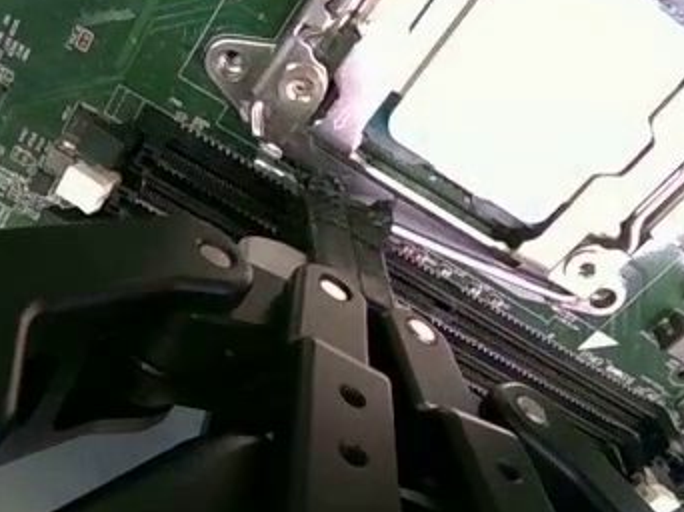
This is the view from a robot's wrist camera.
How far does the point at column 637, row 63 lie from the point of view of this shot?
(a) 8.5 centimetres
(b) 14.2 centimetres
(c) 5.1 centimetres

b

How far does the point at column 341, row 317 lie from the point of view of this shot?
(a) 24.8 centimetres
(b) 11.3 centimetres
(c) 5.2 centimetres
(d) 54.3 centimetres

b

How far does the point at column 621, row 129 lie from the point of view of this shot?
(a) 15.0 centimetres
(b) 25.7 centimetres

a

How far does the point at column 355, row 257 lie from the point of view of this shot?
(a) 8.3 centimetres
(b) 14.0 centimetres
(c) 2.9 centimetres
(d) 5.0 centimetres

b

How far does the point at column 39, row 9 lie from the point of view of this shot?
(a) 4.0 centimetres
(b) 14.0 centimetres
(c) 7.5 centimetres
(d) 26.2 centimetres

b

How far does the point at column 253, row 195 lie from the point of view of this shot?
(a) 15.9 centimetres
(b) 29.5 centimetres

a

